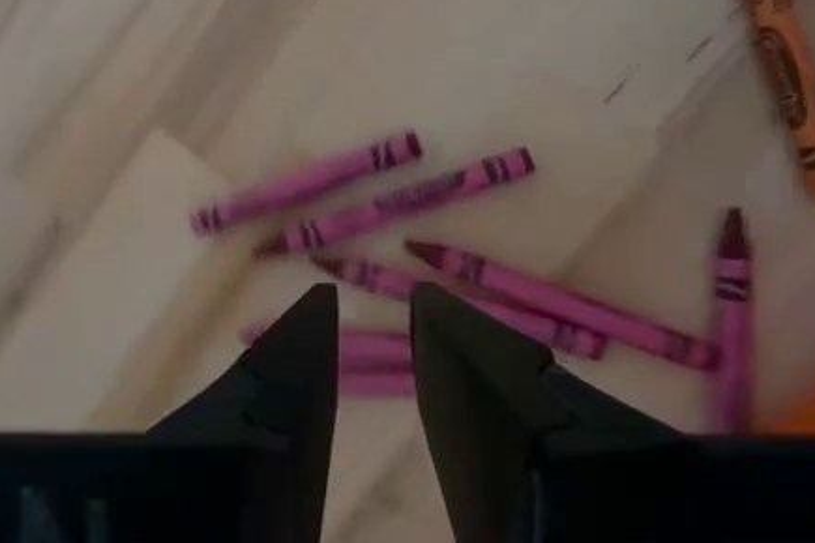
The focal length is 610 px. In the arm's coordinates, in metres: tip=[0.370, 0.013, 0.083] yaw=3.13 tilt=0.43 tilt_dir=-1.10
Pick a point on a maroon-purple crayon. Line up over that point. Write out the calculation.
Maroon-purple crayon: at (636, 330)
Going straight down, the gripper lands at: (420, 280)
Gap right in the image ≈ 0.062 m
Gap up in the image ≈ -0.013 m
Image right, in the arm's axes = (cos(yaw), sin(yaw)) = (cos(3.13), sin(3.13)) = (-1.000, 0.012)
Image up, in the arm's axes = (-sin(yaw), cos(yaw)) = (-0.012, -1.000)
Move = gap right · image right + gap up · image up = 0.062 · (-1.000, 0.012) + (-0.013) · (-0.012, -1.000) = (-0.062, 0.014) m
New position = tip + move = (0.370, 0.013) + (-0.062, 0.014) = (0.308, 0.027) m
Length of the move = √((-0.062)² + 0.014²) = 0.064 m
Lined up before moving (within 0.02 m)? 0.064 ≥ 0.02, so no
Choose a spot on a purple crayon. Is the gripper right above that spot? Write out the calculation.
Purple crayon: at (285, 193)
Going straight down, the gripper lands at: (420, 280)
Gap right in the image ≈ -0.042 m
Gap up in the image ≈ 0.028 m
Image right, in the arm's axes = (cos(yaw), sin(yaw)) = (cos(3.13), sin(3.13)) = (-1.000, 0.012)
Image up, in the arm's axes = (-sin(yaw), cos(yaw)) = (-0.012, -1.000)
Move = gap right · image right + gap up · image up = -0.042 · (-1.000, 0.012) + 0.028 · (-0.012, -1.000) = (0.042, -0.029) m
New position = tip + move = (0.370, 0.013) + (0.042, -0.029) = (0.412, -0.016) m
Length of the move = √(0.042² + (-0.029)²) = 0.051 m
Lined up (within 0.02 m)? 0.051 ≥ 0.02, so no
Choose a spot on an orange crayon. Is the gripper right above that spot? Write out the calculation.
Orange crayon: at (782, 40)
Going straight down, the gripper lands at: (420, 280)
Gap right in the image ≈ 0.098 m
Gap up in the image ≈ 0.067 m
Image right, in the arm's axes = (cos(yaw), sin(yaw)) = (cos(3.13), sin(3.13)) = (-1.000, 0.012)
Image up, in the arm's axes = (-sin(yaw), cos(yaw)) = (-0.012, -1.000)
Move = gap right · image right + gap up · image up = 0.098 · (-1.000, 0.012) + 0.067 · (-0.012, -1.000) = (-0.099, -0.066) m
New position = tip + move = (0.370, 0.013) + (-0.099, -0.066) = (0.271, -0.053) m
Length of the move = √((-0.099)² + (-0.066)²) = 0.119 m
Lined up (within 0.02 m)? 0.119 ≥ 0.02, so no
